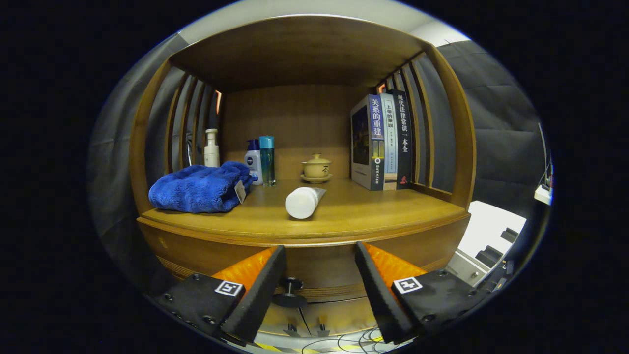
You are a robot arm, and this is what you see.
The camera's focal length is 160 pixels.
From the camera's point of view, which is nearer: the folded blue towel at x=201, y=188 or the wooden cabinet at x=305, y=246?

wooden cabinet

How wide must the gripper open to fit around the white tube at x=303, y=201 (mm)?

36

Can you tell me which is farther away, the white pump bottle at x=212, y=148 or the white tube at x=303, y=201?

white pump bottle

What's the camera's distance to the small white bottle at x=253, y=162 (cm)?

42.0

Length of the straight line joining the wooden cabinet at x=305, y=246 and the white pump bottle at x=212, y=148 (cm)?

41.6

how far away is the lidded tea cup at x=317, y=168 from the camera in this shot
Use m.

0.428

